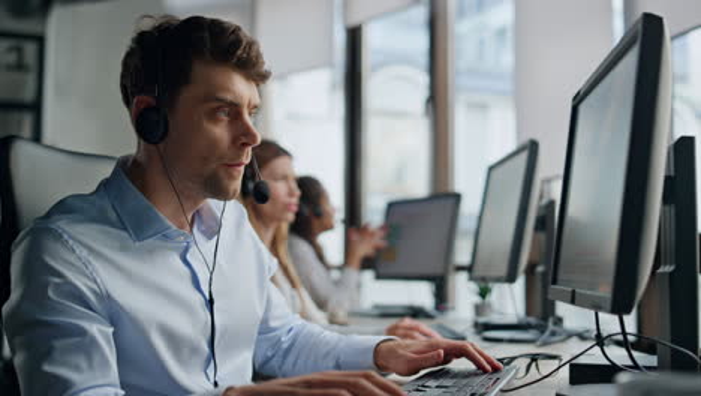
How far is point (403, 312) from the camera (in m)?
2.707
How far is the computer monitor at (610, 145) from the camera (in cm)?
81.0
